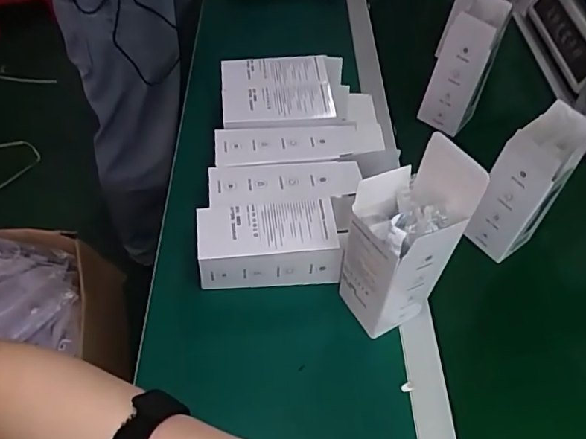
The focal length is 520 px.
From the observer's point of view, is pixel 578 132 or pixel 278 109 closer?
pixel 578 132

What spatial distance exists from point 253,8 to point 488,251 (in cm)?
74.1

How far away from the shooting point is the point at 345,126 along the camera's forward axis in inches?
28.48

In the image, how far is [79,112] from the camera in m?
1.732

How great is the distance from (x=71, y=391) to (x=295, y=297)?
1.130 feet

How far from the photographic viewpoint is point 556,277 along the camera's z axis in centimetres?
82.7

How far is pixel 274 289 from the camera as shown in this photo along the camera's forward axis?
0.642 meters

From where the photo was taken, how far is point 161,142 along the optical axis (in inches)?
43.95

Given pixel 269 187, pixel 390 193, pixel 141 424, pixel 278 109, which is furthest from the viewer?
pixel 278 109

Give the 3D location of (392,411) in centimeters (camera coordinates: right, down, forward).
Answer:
(10.9, 21.2, 57.5)

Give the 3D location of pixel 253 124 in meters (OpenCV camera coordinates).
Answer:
(-0.054, -0.131, 0.719)

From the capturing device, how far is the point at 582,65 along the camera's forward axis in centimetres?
89.6

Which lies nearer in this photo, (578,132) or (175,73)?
(578,132)

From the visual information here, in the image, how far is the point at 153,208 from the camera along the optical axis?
4.198ft

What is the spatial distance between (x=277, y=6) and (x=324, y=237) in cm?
69.9

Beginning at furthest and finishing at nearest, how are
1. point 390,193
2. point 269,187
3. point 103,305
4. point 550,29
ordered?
point 103,305
point 550,29
point 269,187
point 390,193

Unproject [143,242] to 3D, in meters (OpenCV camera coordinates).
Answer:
(-0.405, 0.064, 1.409)

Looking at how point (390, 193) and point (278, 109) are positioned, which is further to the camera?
point (278, 109)

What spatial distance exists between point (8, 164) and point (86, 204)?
0.964ft

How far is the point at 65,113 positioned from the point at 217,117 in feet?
3.993

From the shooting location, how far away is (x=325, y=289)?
64.2cm

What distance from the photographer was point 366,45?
1.138 meters

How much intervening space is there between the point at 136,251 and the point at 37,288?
44.5cm
